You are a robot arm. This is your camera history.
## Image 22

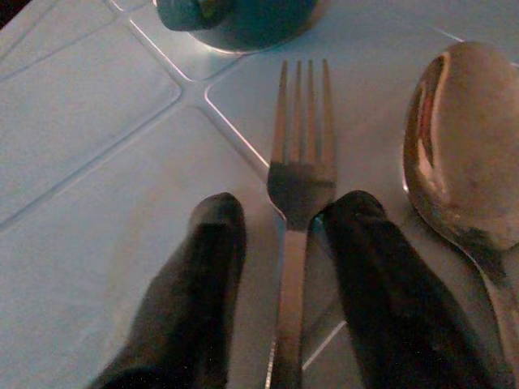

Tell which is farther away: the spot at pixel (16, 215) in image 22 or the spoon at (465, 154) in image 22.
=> The spot at pixel (16, 215) in image 22 is more distant.
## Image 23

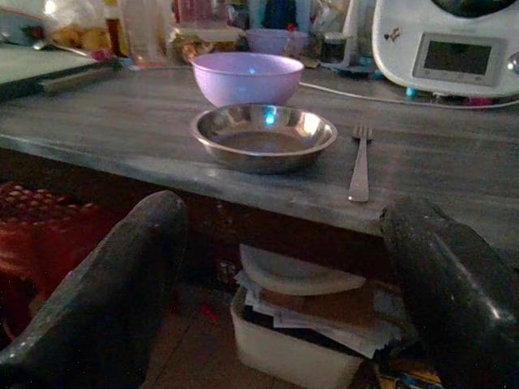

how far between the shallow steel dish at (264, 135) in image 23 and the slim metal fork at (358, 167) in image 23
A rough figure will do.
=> I get 11 cm.
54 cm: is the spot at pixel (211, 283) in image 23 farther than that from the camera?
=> yes
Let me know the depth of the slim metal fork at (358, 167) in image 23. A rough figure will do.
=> Depth: 31 cm.
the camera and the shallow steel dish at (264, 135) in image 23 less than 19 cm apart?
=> no
